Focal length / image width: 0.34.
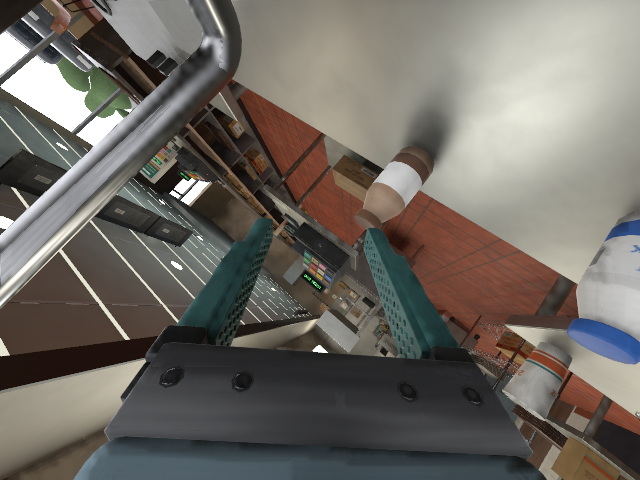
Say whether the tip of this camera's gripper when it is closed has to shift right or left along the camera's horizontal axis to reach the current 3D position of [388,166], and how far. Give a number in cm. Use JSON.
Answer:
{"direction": "right", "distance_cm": 8.8}

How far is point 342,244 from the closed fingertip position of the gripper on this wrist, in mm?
1383

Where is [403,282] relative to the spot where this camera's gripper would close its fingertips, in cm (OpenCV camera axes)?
(3.9, 2.4, -6.0)

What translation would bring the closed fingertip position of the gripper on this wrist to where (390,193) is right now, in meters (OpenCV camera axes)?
(0.085, -0.051, 0.115)

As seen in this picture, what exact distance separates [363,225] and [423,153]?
0.114m

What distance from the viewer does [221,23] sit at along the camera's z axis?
9.3 cm

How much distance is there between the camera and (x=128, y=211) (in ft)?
10.217

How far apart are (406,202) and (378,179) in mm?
45

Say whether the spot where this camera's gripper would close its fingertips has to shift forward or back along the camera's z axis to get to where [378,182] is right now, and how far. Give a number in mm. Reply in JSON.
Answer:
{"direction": "forward", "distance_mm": 127}

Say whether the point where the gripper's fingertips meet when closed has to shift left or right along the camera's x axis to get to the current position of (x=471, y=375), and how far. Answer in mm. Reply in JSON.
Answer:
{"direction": "right", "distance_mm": 38}

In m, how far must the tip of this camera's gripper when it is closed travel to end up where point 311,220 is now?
1.460

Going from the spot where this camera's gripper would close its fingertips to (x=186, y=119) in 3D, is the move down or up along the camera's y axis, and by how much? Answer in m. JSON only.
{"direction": "up", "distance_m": 0.048}

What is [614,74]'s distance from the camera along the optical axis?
14.2cm

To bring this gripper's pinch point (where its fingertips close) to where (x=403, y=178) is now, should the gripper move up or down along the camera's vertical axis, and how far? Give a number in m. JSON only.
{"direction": "up", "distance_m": 0.070}

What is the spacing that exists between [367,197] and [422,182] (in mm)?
72

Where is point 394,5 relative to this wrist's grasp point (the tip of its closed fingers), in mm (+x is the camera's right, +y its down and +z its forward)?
(60, -183, 21)

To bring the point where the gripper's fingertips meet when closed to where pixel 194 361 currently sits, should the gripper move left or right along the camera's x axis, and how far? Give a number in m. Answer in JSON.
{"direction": "left", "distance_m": 0.029}

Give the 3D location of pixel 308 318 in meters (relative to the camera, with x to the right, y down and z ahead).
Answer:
(-0.310, 2.117, 6.400)

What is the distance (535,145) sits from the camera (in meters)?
0.203

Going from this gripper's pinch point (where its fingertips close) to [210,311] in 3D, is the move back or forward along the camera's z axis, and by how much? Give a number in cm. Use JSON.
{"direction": "back", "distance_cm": 8.7}
